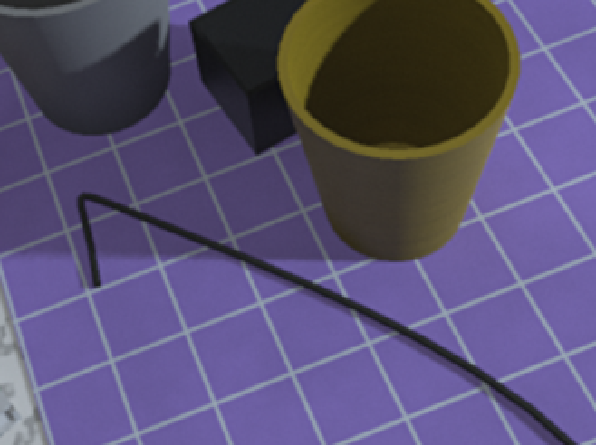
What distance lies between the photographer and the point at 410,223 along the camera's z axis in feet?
1.275

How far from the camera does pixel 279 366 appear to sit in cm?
40.6

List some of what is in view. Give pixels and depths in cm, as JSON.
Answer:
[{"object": "block", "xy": [249, 58], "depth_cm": 41.7}]

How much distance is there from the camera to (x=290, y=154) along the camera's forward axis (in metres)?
0.447

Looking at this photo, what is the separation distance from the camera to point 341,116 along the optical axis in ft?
1.375

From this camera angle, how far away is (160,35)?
423 mm

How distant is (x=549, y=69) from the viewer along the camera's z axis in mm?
459

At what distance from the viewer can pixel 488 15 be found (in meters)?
0.366

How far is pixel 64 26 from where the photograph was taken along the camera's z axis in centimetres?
37.6
